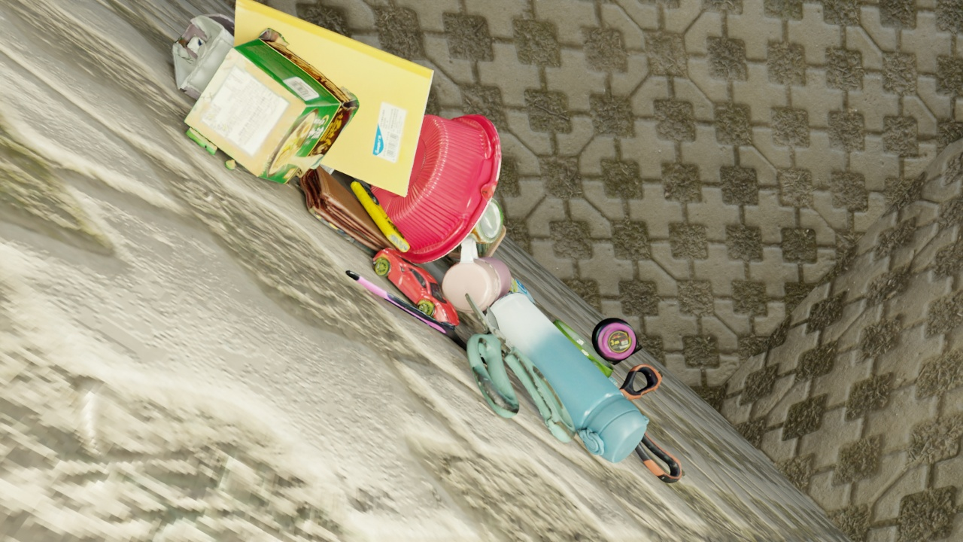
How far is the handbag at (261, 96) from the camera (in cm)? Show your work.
Edges: (172, 56), (318, 162)
Real span across the line of sight ≈ 21.4 cm
Span in pixels = √((318 − 172)² + (162 − 56)²) = 180 px
Focal length ≈ 690 px
Distance from the camera = focal length × real span ÷ span in pixels = 690 × 21.4 ÷ 180 = 82.0 cm
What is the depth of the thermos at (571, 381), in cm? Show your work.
Edges: (492, 304), (633, 450)
Real span across the line of sight ≈ 21.8 cm
Span in pixels = √((633 − 492)² + (450 − 304)²) = 203 px
Distance from the camera = focal length × real span ÷ span in pixels = 690 × 21.8 ÷ 203 = 74.1 cm
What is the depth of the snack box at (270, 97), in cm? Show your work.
Edges: (216, 71), (325, 155)
Real span across the line of sight ≈ 12.6 cm
Span in pixels = √((325 − 216)² + (155 − 71)²) = 138 px
Distance from the camera = focal length × real span ÷ span in pixels = 690 × 12.6 ÷ 138 = 63.0 cm
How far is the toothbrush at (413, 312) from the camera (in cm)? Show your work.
Edges: (348, 270), (466, 342)
Real span across the line of sight ≈ 12.6 cm
Span in pixels = √((466 − 348)² + (342 − 270)²) = 138 px
Distance from the camera = focal length × real span ÷ span in pixels = 690 × 12.6 ÷ 138 = 63.0 cm
